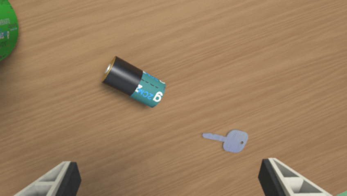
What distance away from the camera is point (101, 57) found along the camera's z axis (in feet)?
0.695

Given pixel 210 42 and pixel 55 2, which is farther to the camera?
pixel 210 42

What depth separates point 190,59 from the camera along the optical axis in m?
0.232

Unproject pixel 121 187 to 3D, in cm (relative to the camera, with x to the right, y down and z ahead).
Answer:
(-5.8, 9.9, 26.7)

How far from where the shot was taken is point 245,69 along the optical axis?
250 mm

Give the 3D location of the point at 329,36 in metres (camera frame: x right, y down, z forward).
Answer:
(0.167, -0.066, 0.259)

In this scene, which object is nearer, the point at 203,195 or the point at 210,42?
the point at 210,42

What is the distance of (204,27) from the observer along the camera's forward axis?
0.224 meters

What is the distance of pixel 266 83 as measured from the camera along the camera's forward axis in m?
0.262

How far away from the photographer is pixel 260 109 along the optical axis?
27.3cm

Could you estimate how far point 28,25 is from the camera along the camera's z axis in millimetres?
190

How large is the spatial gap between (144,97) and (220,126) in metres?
0.103

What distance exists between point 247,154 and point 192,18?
0.566ft

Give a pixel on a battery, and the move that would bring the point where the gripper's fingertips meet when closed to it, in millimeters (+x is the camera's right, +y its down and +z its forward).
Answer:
(133,82), offset (-31, -42, 101)

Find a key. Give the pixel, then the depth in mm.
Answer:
[230, 139], 275 mm

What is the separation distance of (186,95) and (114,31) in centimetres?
9.2

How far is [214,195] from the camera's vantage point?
1.000 feet

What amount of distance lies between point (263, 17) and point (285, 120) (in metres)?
0.125
